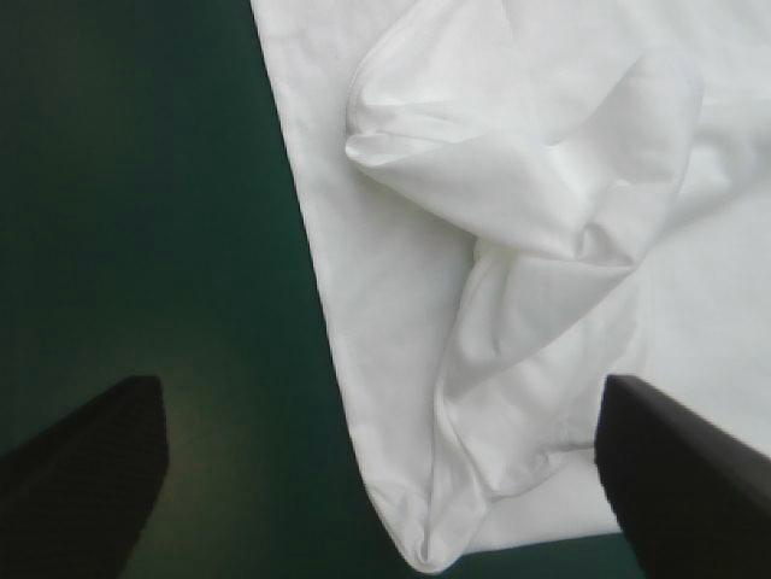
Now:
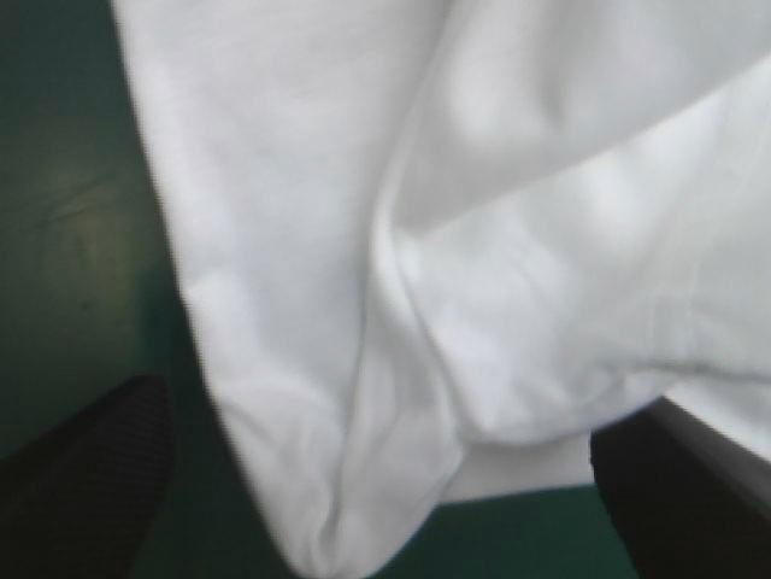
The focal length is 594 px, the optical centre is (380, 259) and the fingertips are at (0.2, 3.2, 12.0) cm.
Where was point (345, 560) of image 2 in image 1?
[434, 559]
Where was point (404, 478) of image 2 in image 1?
[459, 518]
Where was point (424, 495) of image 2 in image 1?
[469, 525]
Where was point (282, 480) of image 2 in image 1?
[400, 520]
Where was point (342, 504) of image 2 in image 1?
[430, 532]
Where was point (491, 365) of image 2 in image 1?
[495, 460]
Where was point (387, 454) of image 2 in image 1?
[450, 507]
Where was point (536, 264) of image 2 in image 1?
[511, 412]
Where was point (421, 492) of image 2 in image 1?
[468, 524]
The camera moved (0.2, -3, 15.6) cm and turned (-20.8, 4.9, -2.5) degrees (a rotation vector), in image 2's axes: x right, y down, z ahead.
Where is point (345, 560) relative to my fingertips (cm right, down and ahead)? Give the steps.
Match in image 1: (434, 559)
Lens distortion: small
Without the rotation = (434, 559) rotated by (20.8, -4.9, 2.5) degrees = (372, 322)
Disparity in y = 322 - 560 = -238 px
Pixels from centre = 322 - 259 = 63 px
Depth = (focal length * move down - pixels from centre * move ahead) / disparity = (594 * (-3) - 63 * 15.6) / (-238) = (-1782 - 982.8) / (-238) = -2764.8 / (-238) = 11.6 cm
Right of the camera = (x - centre x) * depth / focal length = (345 - 380) * 11.6 / 594 = -0.7 cm
Down from the camera = (y - centre y) * depth / focal length = (560 - 259) * 11.6 / 594 = 5.9 cm
Offset = (right, down, depth) - fingertips = (-0.7, 5.9, 11.6) - (0.2, 3.2, 12.0) = (-0.9, 2.7, -0.4) cm
Between the fingers? no
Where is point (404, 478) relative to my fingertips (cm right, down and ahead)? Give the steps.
Match in image 1: (459, 518)
Lens distortion: small
Without the rotation = (459, 518) rotated by (20.8, -4.9, 2.5) degrees = (397, 288)
Disparity in y = 288 - 478 = -190 px
Pixels from centre = 288 - 259 = 29 px
Depth = (focal length * move down - pixels from centre * move ahead) / disparity = (594 * (-3) - 29 * 15.6) / (-190) = (-1782 - 452.4) / (-190) = -2234.4 / (-190) = 11.8 cm
Right of the camera = (x - centre x) * depth / focal length = (404 - 380) * 11.8 / 594 = 0.5 cm
Down from the camera = (y - centre y) * depth / focal length = (478 - 259) * 11.8 / 594 = 4.4 cm
Offset = (right, down, depth) - fingertips = (0.5, 4.4, 11.8) - (0.2, 3.2, 12.0) = (0.3, 1.2, -0.2) cm
Between the fingers? yes
